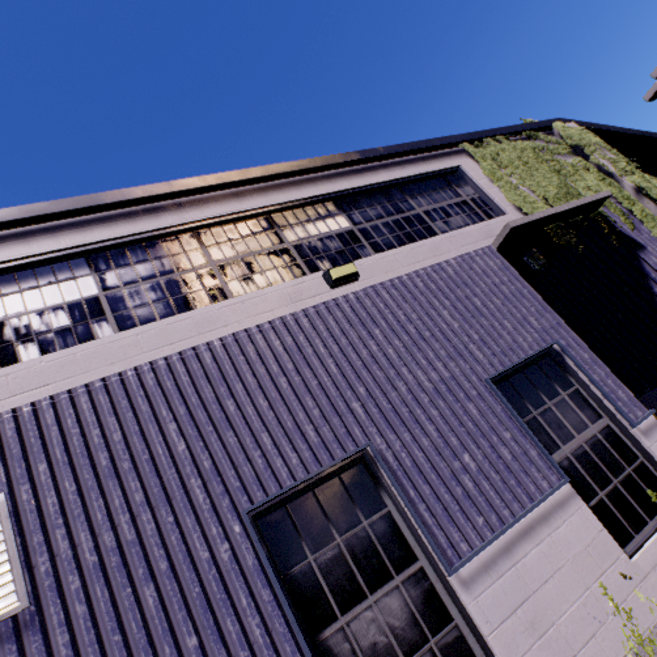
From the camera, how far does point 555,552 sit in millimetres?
4445

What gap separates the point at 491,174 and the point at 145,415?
25.2ft

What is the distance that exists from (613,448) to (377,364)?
342 cm

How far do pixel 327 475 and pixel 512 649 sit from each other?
7.75 feet

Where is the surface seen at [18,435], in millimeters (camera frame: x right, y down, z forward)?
(-2993, 1038, 4051)

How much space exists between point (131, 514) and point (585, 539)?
4823 mm

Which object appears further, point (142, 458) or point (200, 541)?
point (142, 458)

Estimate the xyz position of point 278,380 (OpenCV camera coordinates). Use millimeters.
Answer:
(-594, 620, 4956)

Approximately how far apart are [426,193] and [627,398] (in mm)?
4794

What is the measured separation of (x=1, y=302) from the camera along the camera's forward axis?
497 cm

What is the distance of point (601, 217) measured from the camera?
8412mm

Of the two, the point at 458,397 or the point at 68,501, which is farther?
the point at 458,397

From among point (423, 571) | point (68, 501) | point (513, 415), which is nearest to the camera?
point (68, 501)

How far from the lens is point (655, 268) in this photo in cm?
791

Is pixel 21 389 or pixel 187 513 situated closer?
pixel 187 513

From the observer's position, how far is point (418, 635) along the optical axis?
12.7ft

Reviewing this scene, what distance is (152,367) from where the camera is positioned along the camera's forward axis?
186 inches

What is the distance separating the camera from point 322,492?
4460 mm

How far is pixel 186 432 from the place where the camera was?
14.4ft

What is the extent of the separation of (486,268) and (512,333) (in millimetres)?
1267

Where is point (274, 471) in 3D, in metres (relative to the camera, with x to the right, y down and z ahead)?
(-0.57, 1.50, 4.34)

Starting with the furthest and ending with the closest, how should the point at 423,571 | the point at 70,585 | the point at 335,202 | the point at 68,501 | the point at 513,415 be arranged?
the point at 335,202, the point at 513,415, the point at 423,571, the point at 68,501, the point at 70,585

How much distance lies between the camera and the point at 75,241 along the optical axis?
551 centimetres
